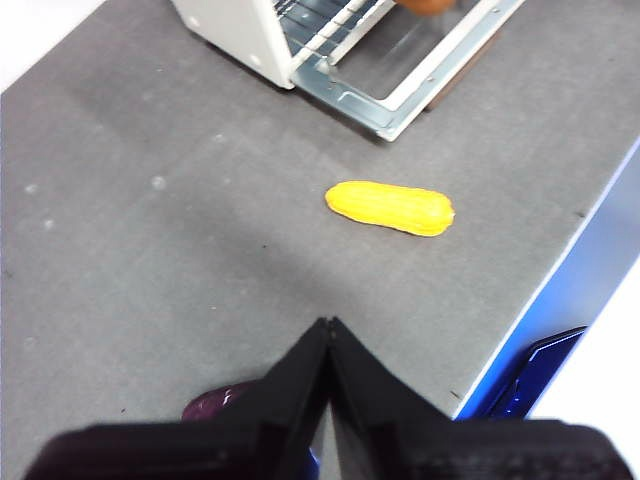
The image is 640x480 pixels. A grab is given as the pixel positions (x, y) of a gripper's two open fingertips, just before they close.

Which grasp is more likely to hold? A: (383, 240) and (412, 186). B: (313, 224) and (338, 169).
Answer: A

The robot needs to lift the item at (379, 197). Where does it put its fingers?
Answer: [[362, 238], [423, 185]]

